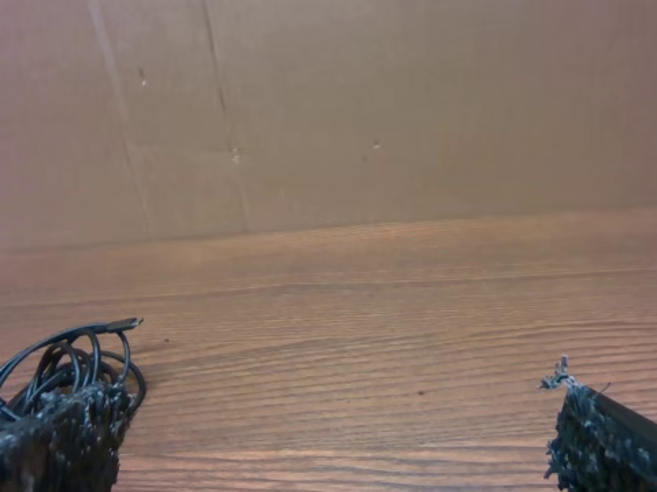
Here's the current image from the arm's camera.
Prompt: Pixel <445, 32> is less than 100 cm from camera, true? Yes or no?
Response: Yes

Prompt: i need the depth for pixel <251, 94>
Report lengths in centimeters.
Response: Around 57.1 cm

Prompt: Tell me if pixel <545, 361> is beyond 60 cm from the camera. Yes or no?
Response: No

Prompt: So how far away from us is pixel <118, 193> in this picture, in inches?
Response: Around 25.4 in

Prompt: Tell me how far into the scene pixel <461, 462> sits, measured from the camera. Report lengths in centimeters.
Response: Around 27.8 cm

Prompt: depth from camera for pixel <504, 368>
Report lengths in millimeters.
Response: Around 346 mm

